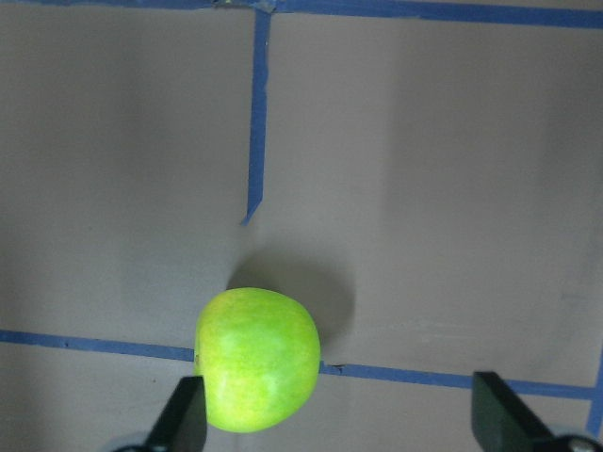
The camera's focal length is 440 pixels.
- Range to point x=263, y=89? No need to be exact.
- 245 millimetres
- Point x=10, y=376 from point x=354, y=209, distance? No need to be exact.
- 268 millimetres
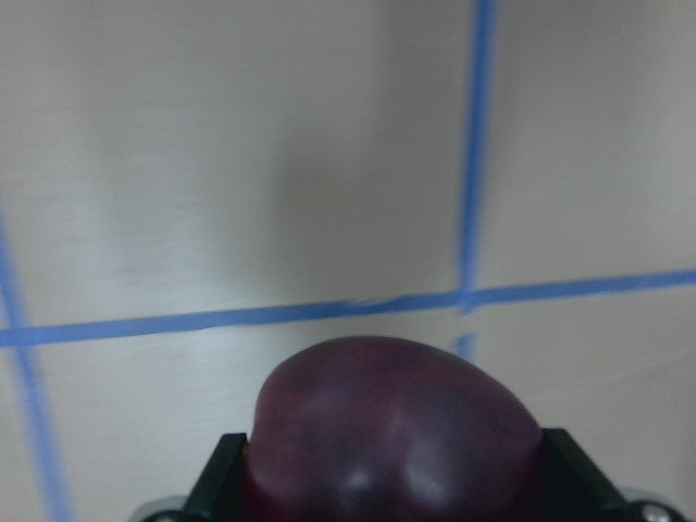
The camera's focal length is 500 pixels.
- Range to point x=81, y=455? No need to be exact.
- 273 millimetres
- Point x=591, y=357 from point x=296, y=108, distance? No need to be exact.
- 219 millimetres
